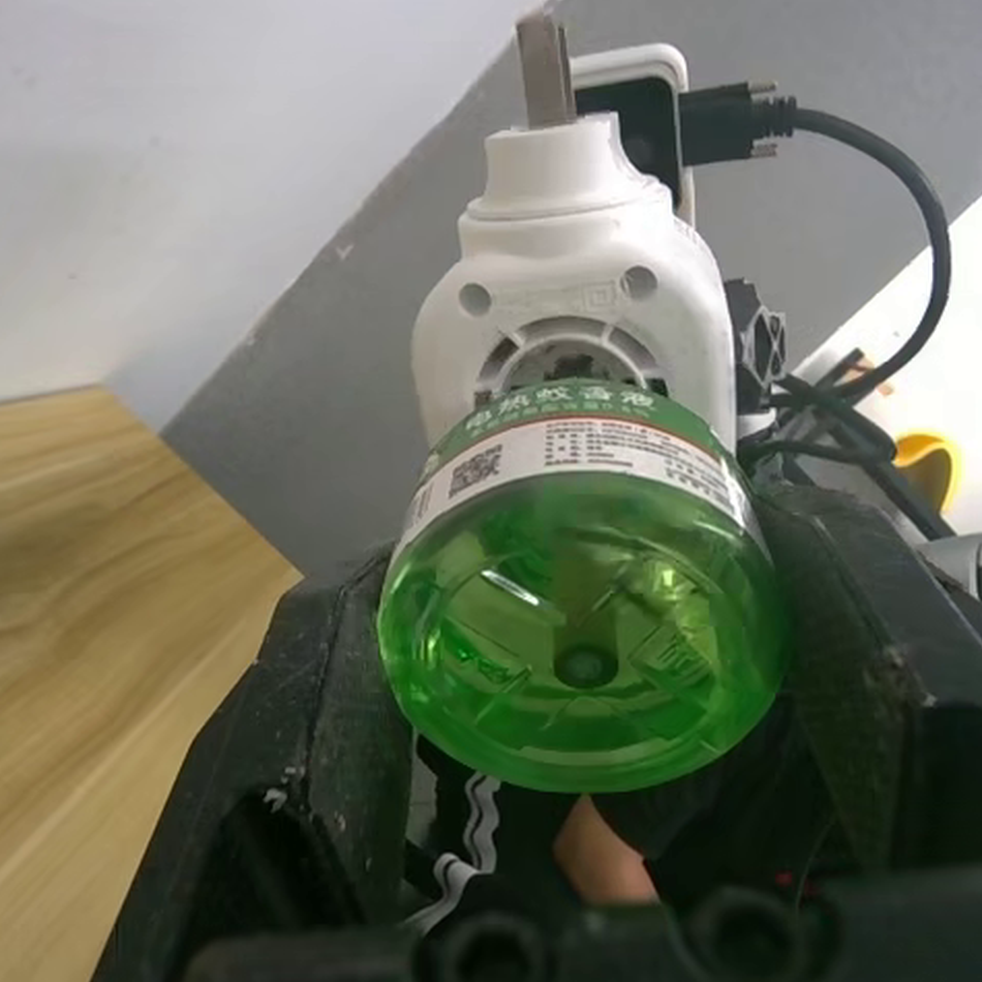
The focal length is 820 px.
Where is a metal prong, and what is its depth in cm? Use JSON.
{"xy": [555, 71], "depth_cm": 12.4}
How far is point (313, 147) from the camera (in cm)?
49.4
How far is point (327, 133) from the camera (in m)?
0.494
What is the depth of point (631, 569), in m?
0.083
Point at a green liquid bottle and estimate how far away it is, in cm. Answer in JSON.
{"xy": [581, 619], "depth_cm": 8.6}
